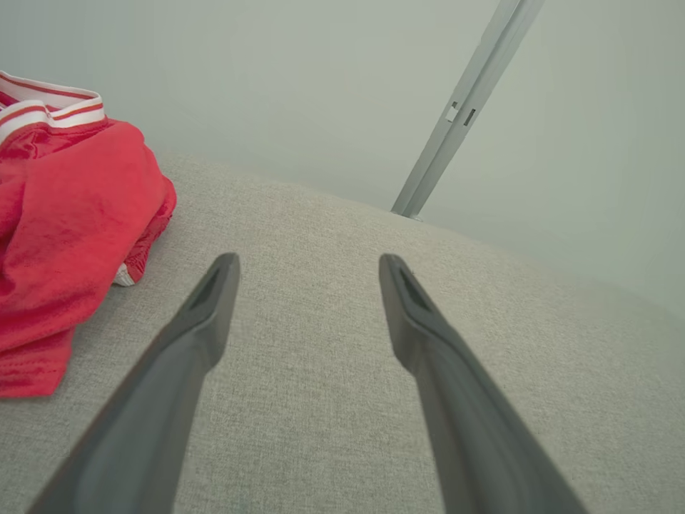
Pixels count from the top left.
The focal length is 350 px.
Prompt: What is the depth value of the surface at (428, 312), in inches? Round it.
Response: around 4 in

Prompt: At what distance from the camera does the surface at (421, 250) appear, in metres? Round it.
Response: around 0.40 m

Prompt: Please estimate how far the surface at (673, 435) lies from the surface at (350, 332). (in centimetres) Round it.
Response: around 30 cm

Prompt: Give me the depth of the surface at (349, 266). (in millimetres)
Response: around 324 mm

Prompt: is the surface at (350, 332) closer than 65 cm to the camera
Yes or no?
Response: yes

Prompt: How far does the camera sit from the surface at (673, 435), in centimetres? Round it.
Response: around 32 cm

